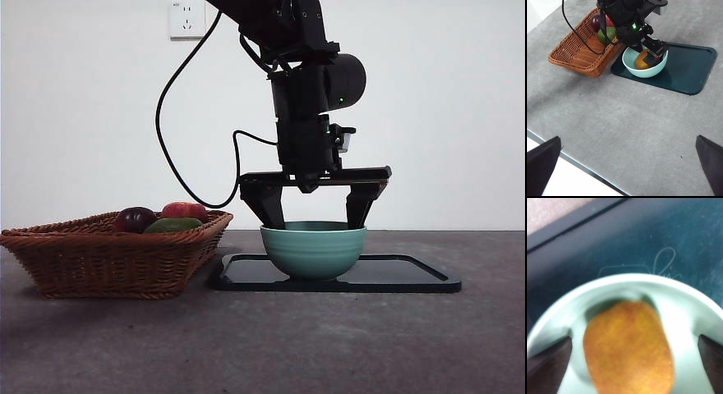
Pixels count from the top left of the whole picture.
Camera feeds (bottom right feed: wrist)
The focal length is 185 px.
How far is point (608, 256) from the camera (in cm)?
15.1
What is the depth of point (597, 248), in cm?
15.1
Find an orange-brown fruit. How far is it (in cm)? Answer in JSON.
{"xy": [626, 355], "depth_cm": 10.3}
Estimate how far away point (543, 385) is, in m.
0.092
